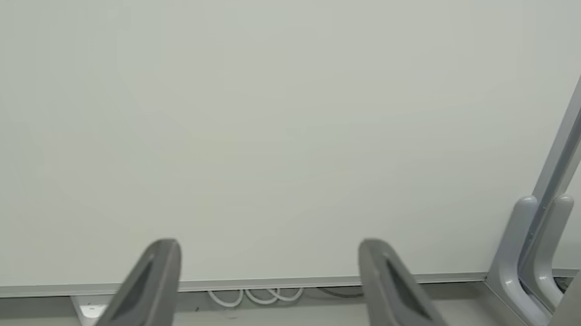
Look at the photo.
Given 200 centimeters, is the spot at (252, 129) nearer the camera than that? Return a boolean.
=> True
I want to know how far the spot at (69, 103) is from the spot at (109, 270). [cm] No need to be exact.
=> That's roughly 26 centimeters.
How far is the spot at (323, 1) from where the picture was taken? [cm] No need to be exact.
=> Somewhere near 61 centimeters.
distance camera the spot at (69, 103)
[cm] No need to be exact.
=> Maybe 59 centimeters.
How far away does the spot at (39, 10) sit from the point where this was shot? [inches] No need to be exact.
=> Roughly 22 inches.
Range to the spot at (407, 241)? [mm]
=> Its depth is about 798 millimeters.
